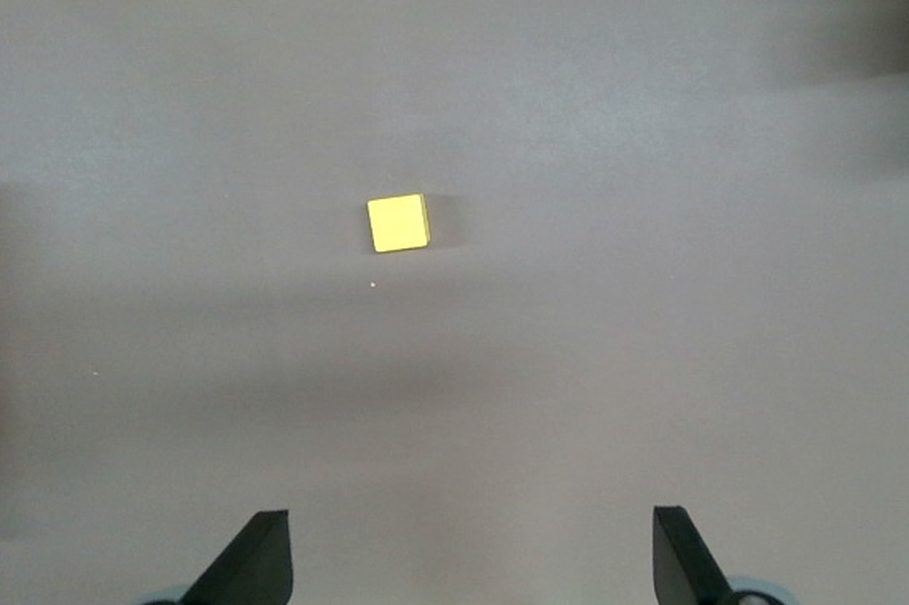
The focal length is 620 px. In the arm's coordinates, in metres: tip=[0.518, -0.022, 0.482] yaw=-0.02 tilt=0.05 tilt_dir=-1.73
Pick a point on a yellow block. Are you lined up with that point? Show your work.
Yellow block: at (398, 220)
Spot straight below the gripper: (501, 276)
Offset right in the picture ≈ -0.095 m
Offset up in the picture ≈ 0.062 m
Picture right, in the arm's axes = (cos(yaw), sin(yaw)) = (cos(-0.02), sin(-0.02)) = (1.000, -0.020)
Picture up, in the arm's axes = (-sin(yaw), cos(yaw)) = (0.020, 1.000)
Move = offset right * picture right + offset up * picture up = -0.095 * (1.000, -0.020) + 0.062 * (0.020, 1.000) = (-0.094, 0.064) m
Target = tip + move = (0.518, -0.022) + (-0.094, 0.064) = (0.424, 0.042) m
Length of the move = sqrt((-0.094)^2 + 0.064^2) = 0.114 m
Lined up (within 0.02 m)? 0.114 >= 0.02, so no
